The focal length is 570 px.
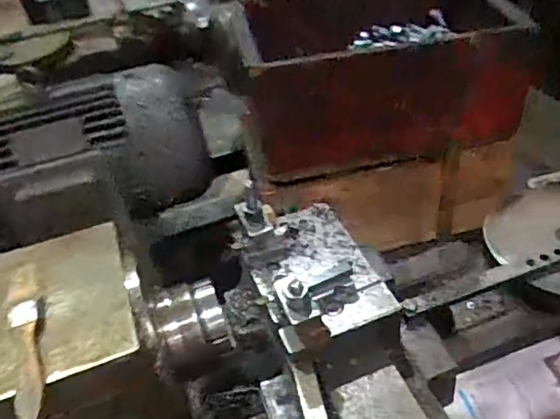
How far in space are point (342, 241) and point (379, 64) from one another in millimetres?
218

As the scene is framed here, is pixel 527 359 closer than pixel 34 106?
Yes

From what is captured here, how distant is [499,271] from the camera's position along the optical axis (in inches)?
23.35

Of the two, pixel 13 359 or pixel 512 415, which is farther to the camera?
pixel 512 415

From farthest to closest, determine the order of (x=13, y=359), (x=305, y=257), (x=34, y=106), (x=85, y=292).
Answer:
(x=34, y=106) → (x=305, y=257) → (x=85, y=292) → (x=13, y=359)

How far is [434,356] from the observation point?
528 millimetres

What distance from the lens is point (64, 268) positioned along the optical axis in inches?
18.55

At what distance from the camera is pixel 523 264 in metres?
0.596

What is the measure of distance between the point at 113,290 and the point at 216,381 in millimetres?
216

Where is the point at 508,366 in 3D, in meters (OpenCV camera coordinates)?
(0.261, 0.179, 0.622)

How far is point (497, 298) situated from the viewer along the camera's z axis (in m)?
0.597

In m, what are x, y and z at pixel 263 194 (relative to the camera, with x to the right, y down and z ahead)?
(-0.022, -0.019, 0.751)

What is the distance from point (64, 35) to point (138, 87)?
70.6 cm

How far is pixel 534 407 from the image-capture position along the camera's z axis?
59.9 cm

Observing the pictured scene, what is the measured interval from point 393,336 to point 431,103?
0.348 m

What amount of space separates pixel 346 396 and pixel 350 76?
1.262 feet

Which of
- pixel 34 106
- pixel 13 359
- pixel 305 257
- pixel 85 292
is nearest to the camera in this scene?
pixel 13 359

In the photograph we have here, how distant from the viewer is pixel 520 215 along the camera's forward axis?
0.657 metres

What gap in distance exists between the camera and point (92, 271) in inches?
18.22

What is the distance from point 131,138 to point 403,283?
387 mm

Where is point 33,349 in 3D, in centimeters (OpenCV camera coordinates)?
(-17.1, 9.8, 40.0)

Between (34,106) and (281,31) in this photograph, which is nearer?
(34,106)

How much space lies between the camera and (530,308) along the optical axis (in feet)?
1.905
